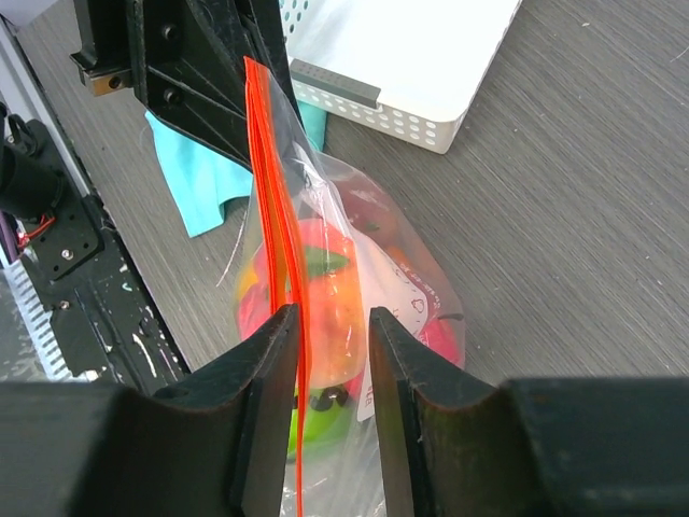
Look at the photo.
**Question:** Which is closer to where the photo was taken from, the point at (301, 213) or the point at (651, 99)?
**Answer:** The point at (301, 213), by the look of it.

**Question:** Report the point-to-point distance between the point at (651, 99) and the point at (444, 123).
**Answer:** 205 mm or so.

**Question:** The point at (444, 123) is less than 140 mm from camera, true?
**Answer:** no

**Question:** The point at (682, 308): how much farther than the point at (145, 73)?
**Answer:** Depth difference is 151 mm.

